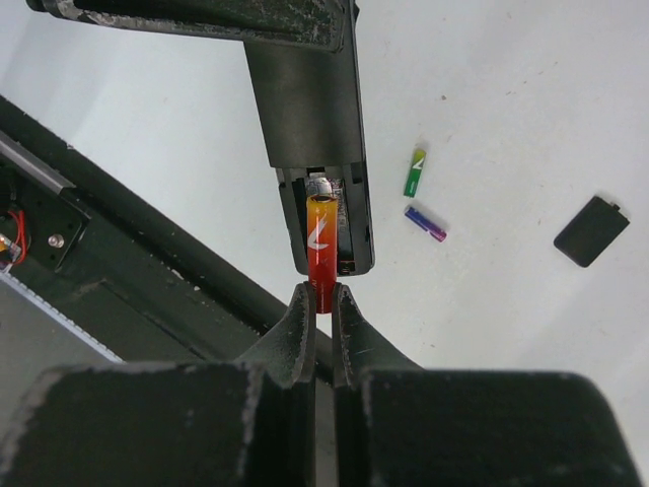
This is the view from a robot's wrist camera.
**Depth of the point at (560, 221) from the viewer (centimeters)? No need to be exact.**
36 cm.

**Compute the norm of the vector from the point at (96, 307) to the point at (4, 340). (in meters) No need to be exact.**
0.13 m.

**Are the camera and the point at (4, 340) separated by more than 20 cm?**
Yes.

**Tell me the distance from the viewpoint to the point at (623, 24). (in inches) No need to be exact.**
13 in.

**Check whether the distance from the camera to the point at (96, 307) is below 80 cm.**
Yes.

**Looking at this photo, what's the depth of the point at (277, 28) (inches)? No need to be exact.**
5 in.

